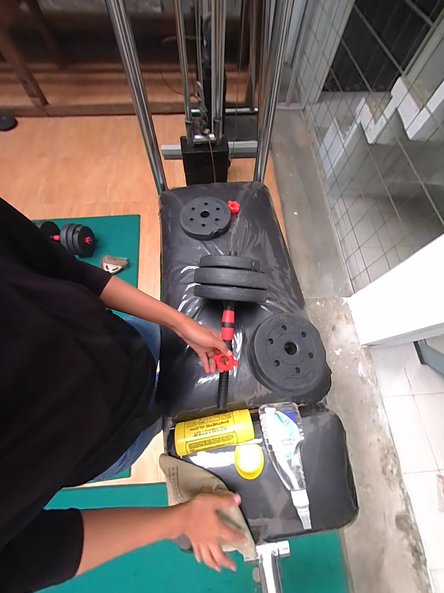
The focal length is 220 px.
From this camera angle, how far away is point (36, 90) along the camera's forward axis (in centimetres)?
183.0

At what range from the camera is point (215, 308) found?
0.642 meters

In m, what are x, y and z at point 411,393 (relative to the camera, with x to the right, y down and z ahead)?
(1.203, 0.613, 1.368)

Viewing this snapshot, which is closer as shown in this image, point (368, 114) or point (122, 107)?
point (368, 114)

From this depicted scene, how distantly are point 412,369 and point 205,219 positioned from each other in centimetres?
164.0

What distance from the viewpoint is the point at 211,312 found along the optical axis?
63.5 centimetres

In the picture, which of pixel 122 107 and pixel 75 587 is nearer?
pixel 75 587

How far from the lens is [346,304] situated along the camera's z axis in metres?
1.257

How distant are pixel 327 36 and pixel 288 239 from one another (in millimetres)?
1127

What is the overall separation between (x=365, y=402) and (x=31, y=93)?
3.235 meters

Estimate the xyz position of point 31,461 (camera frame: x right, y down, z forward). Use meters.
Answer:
(-0.146, 0.126, 0.165)

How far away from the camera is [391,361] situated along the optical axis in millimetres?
1431

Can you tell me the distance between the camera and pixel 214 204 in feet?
2.453

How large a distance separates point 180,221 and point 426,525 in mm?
1927

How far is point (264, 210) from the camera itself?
0.864 metres

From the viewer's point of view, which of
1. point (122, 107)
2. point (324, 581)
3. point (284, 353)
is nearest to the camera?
point (284, 353)

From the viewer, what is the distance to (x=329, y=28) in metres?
1.203

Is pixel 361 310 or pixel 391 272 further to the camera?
pixel 361 310

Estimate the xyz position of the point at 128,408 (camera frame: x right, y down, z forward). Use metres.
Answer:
(-0.149, 0.177, 0.341)

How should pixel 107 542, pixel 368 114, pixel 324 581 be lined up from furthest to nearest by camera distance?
pixel 368 114 → pixel 324 581 → pixel 107 542

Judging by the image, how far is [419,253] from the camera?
85.3 cm

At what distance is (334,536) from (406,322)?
984mm

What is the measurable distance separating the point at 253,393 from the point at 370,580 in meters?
1.050
